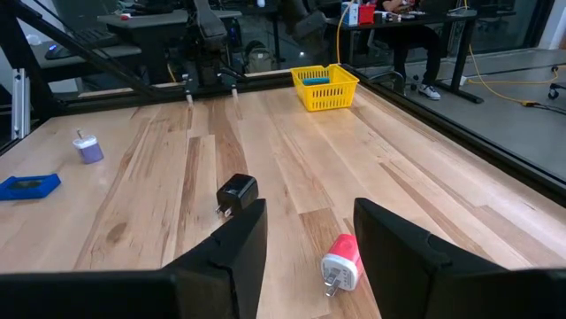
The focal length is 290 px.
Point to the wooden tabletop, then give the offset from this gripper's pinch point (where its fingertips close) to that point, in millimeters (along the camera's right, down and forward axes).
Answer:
[177, 177], offset (-169, 6, 302)

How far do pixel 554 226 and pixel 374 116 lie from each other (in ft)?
1.093

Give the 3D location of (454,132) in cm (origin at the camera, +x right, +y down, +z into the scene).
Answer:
(26.7, -4.5, 45.5)

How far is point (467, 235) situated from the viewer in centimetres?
27.9

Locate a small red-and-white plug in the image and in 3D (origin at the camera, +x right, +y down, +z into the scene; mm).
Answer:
[340,264], at (42, 80, 220)

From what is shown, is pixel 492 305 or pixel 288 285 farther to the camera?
pixel 288 285

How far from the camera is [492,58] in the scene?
463.6cm

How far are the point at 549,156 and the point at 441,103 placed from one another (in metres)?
1.357

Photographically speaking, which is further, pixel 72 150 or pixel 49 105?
pixel 49 105

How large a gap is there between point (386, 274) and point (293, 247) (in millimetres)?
210

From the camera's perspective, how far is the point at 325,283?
0.244 meters

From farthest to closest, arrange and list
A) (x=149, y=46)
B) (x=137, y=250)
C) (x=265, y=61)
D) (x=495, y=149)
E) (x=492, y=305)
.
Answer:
(x=265, y=61), (x=149, y=46), (x=495, y=149), (x=137, y=250), (x=492, y=305)

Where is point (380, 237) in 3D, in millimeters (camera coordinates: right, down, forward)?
(27, 22, 82)

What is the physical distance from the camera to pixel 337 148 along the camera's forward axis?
0.454m

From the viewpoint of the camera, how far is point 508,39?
459.2 centimetres

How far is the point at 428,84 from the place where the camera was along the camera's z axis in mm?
3345

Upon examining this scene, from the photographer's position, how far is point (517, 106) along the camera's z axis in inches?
125.14

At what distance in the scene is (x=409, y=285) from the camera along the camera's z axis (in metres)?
0.068

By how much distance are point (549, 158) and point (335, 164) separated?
2.721 m
